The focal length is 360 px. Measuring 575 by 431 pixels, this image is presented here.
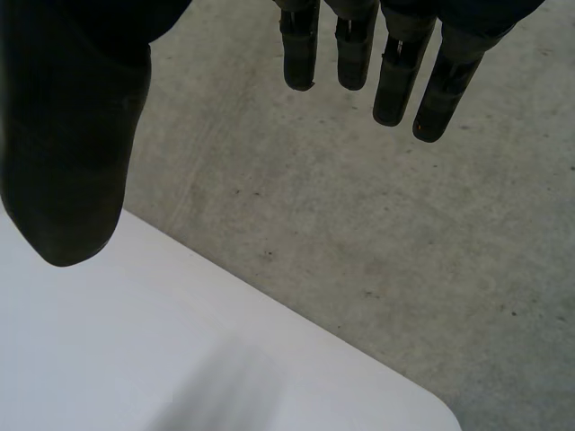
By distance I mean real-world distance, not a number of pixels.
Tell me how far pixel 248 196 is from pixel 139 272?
23.9 cm

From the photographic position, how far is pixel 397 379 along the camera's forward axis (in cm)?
64.8

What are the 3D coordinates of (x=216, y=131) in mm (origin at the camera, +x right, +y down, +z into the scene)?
(-129, -155, 677)

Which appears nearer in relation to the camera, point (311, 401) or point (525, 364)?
point (311, 401)

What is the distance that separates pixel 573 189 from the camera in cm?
56.9

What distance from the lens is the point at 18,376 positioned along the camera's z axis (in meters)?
0.317

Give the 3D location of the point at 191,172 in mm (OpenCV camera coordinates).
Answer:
(-183, -79, 700)

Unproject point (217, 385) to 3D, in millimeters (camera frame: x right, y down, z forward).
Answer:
(-79, 206, 418)

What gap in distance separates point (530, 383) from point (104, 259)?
761mm

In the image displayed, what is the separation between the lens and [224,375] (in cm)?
43.9

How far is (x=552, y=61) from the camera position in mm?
549

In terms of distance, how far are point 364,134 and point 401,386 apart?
45.6 cm

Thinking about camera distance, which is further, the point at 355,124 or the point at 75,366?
the point at 355,124

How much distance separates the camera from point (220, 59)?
0.655 metres

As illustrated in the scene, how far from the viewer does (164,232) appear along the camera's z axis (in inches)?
28.74

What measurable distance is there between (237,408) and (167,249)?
13.92 inches

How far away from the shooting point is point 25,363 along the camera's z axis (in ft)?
1.086

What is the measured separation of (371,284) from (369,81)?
14.32 inches

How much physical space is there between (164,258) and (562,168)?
2.256 feet

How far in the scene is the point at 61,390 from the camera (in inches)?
12.70

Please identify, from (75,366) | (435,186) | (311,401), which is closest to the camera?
(75,366)

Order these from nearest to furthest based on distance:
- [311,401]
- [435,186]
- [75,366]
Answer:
[75,366] < [311,401] < [435,186]
